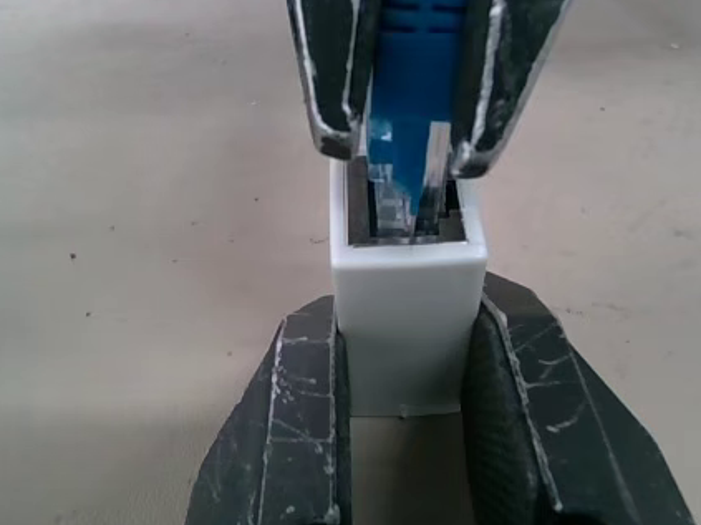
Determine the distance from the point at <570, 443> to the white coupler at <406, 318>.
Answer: 25mm
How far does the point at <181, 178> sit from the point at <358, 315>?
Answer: 59mm
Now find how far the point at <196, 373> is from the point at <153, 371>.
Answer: 7mm
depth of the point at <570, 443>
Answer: 63mm
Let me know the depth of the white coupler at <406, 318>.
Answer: 81mm
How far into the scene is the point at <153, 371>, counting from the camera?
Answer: 97mm
